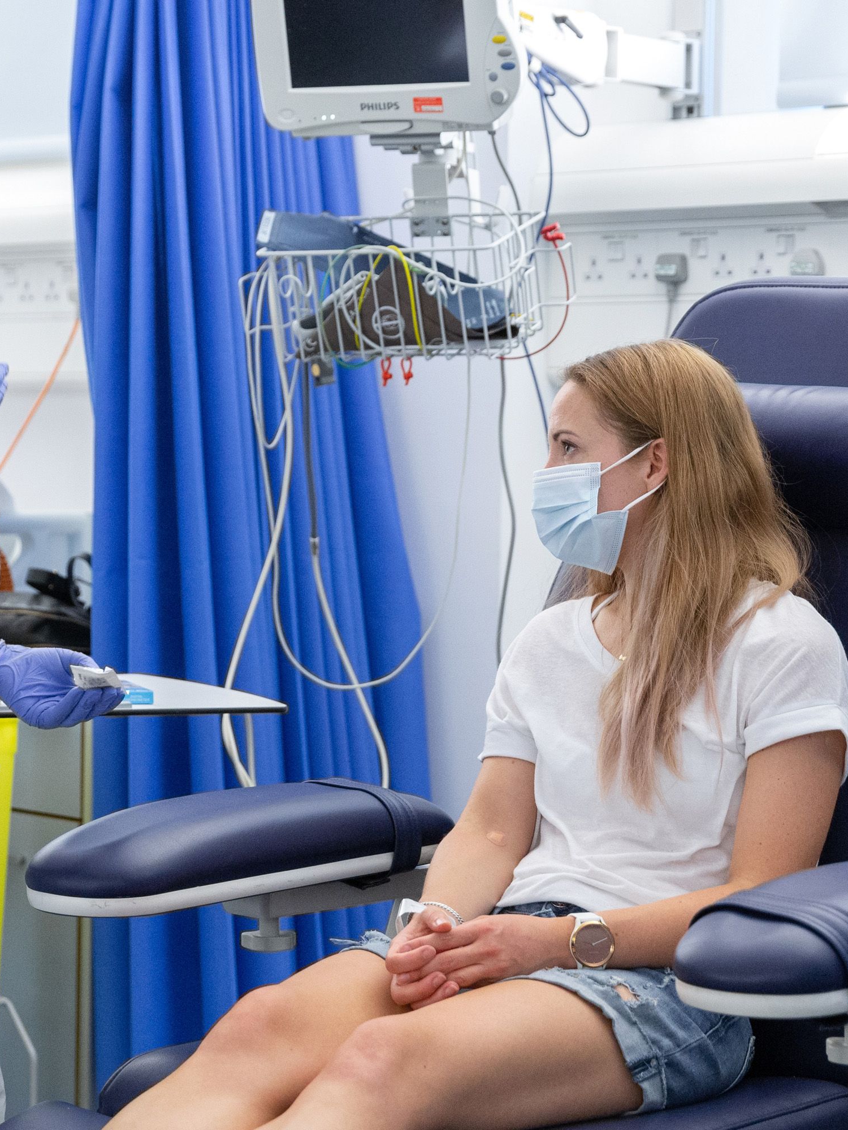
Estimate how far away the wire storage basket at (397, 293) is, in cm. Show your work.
Edges: (255, 275), (535, 258)
True size ≈ 32.4 cm
Size in the image = √((535 − 255)² + (275 − 258)²) = 281 px
Focal length ≈ 3880 px
Distance from the camera = focal length × true size ÷ size in the image = 3880 × 32.4 ÷ 281 = 447.4 cm
